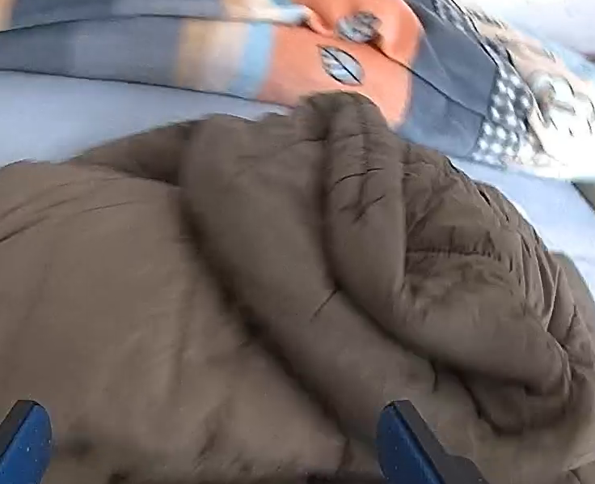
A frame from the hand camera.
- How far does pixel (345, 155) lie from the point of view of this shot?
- The depth is 29.4 cm.
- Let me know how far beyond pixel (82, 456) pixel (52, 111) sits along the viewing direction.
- By about 24.8 cm.
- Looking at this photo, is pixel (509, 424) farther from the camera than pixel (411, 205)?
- No.
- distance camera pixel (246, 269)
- It's 24.5 cm away.
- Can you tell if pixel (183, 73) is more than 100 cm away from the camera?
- No.
